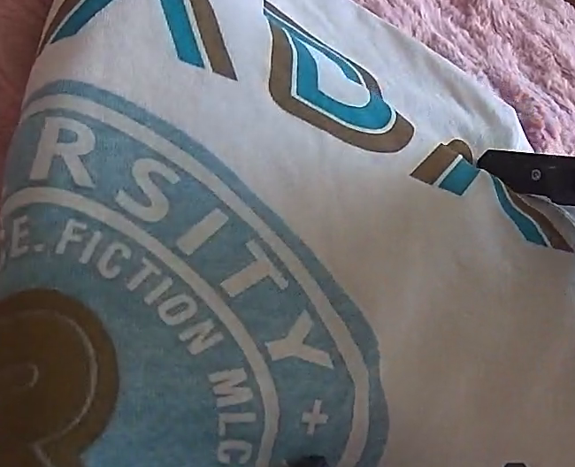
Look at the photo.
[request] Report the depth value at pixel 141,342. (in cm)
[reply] 13.0 cm
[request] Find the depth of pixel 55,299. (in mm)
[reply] 128 mm
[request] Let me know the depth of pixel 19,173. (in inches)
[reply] 5.8 in
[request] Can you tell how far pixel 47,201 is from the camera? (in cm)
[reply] 14.2 cm
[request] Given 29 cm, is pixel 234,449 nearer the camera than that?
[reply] yep
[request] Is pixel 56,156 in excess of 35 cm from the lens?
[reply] nope
